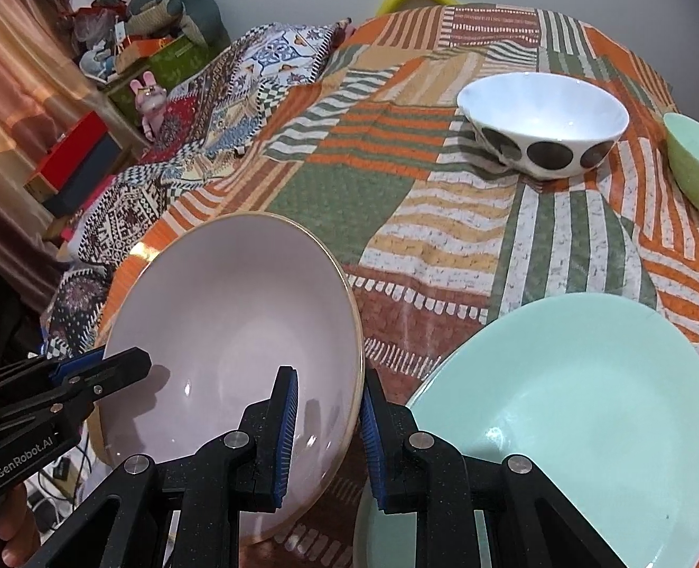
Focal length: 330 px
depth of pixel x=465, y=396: 123 mm.
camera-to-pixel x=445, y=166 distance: 249 mm.
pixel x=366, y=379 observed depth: 108 mm.
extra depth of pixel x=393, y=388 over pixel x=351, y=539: 45 mm.
